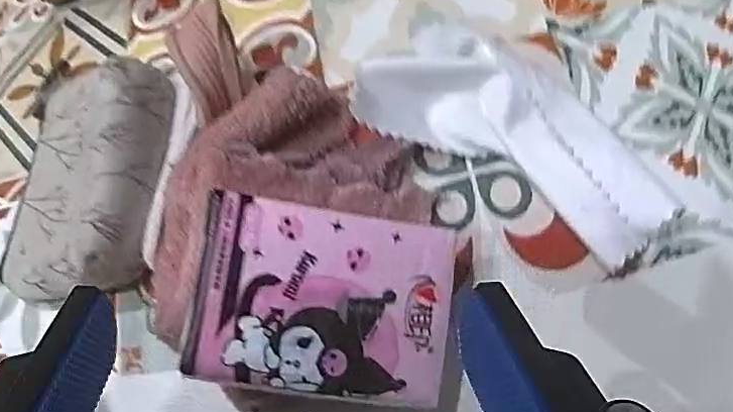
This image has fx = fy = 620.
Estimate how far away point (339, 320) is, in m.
0.156
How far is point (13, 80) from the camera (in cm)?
30.9
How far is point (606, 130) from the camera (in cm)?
18.7
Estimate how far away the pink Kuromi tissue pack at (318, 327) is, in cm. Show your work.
Physical size: about 5.0 cm
Endpoints: (307, 394), (338, 212)
Size in the image = sqrt((338 - 307)^2 + (394 - 212)^2) = 185 px
Depth = focal length * physical size / size in the image = 620 * 5.0 / 185 = 16.8 cm
